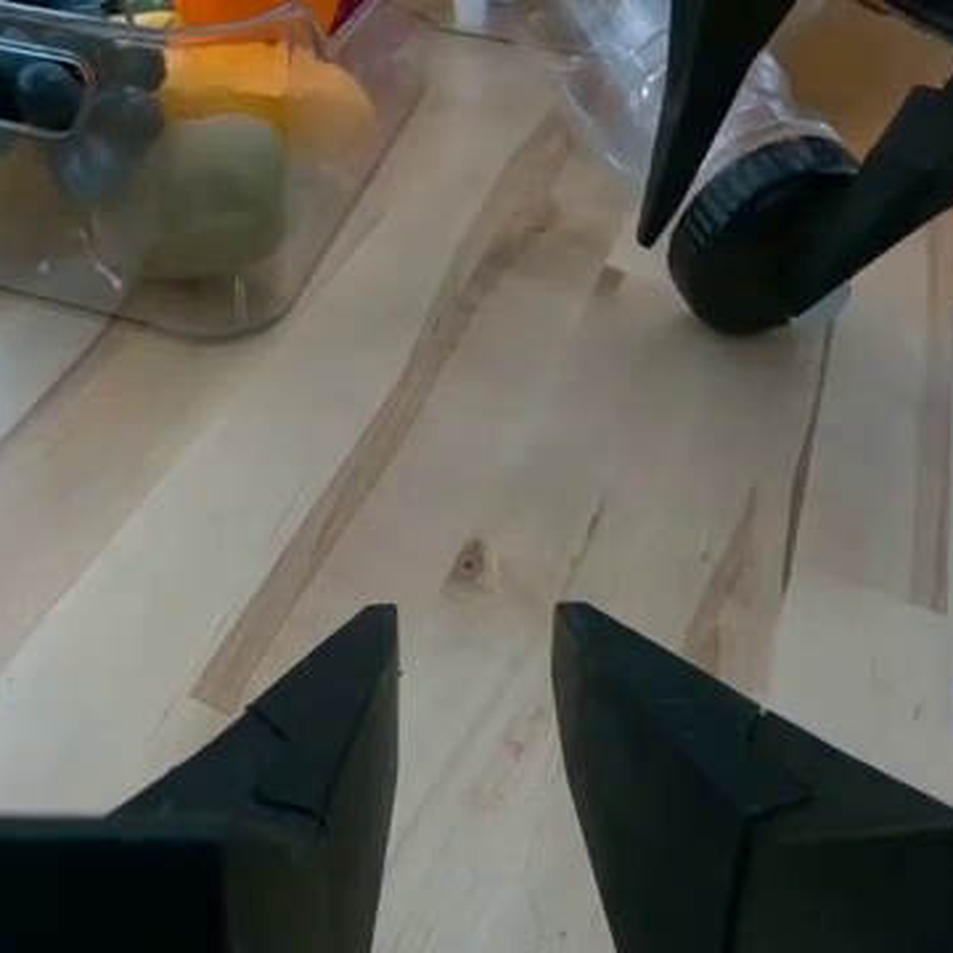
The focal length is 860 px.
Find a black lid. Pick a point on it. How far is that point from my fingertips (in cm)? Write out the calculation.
Where the fingertips would meet: pixel (484, 634), depth ≈ 11.0 cm
Black lid: pixel (753, 215), depth ≈ 26.3 cm
Forward = object depth − fingertip depth = 26.3 − 11.0 = 15.3 cm
Right of the fingertips ≈ 9.8 cm
Down from the fingertips ≈ -10.2 cm
Total distance = √(forward² + right² + down²) = √(15.3² + 9.8² + (-10.2)²) = 20.8 cm
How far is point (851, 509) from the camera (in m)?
0.260
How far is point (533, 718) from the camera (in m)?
0.211
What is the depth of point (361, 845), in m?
0.071
